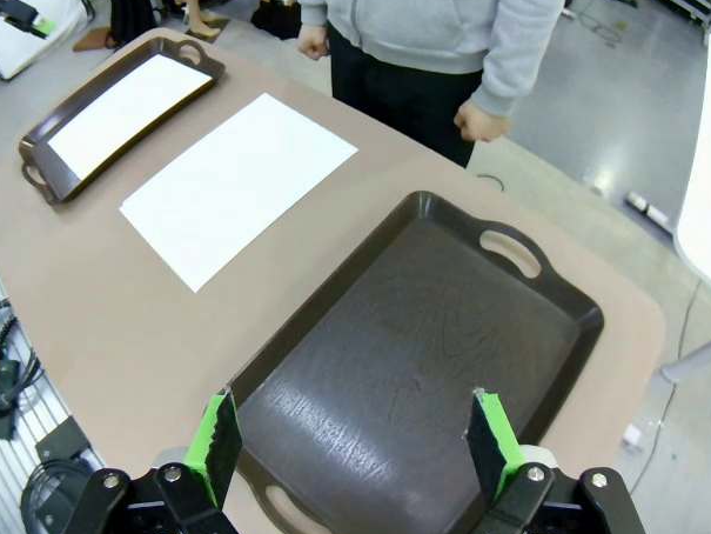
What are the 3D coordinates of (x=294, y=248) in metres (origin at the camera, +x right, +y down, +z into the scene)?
(-0.076, -0.023, 0.525)

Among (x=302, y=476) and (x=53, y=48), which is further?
(x=53, y=48)

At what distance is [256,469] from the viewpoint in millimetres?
390

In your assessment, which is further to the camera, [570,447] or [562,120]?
[562,120]

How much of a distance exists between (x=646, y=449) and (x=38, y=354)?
173.8 centimetres

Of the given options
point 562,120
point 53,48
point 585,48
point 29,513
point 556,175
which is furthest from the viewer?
point 53,48

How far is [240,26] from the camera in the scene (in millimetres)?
2428

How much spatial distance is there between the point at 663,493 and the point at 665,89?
246.3cm

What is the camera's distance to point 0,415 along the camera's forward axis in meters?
0.53

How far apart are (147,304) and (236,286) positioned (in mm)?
123

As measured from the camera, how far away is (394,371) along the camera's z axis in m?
0.44

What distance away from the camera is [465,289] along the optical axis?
485 mm

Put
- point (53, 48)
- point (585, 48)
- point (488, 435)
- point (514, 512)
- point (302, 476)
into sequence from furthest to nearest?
point (53, 48) → point (585, 48) → point (302, 476) → point (488, 435) → point (514, 512)

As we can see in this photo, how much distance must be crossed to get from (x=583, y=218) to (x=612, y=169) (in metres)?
0.40

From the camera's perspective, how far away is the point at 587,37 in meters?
2.35

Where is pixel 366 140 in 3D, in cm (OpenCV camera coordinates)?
(1.6, -18.6, 61.0)

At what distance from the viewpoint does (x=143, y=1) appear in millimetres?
2235

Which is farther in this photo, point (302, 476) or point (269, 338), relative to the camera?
point (269, 338)

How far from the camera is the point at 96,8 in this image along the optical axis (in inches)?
112.37

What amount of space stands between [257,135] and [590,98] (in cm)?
216.3

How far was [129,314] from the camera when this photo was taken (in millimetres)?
490

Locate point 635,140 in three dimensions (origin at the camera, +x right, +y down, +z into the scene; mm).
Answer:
(1503, -688, 1869)

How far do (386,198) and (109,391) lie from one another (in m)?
0.43
